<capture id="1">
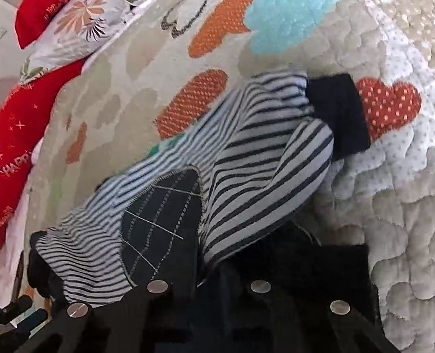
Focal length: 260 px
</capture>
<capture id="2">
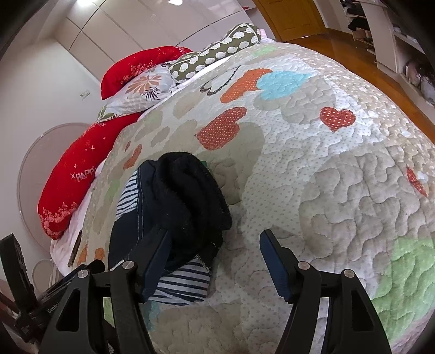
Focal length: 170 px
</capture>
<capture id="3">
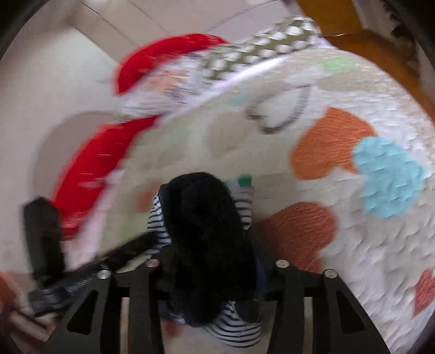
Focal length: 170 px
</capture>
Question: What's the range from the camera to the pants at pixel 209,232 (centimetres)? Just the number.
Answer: 10.4

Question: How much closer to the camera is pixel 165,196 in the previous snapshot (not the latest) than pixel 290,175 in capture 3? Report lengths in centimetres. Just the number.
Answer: 3.9

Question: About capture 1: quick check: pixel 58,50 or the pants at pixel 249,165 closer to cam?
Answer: pants at pixel 249,165

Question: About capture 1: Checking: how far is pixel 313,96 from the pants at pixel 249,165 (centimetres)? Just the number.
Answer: 5.4

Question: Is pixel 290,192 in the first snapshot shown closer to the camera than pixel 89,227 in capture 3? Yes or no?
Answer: Yes.

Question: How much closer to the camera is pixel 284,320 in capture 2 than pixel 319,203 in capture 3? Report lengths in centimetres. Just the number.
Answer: 5.4

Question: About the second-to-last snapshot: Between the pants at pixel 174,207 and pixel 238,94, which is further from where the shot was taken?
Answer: pixel 238,94

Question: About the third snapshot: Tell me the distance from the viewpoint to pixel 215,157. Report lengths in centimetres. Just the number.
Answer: 27.2

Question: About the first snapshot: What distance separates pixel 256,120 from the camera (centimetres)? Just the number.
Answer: 13.3

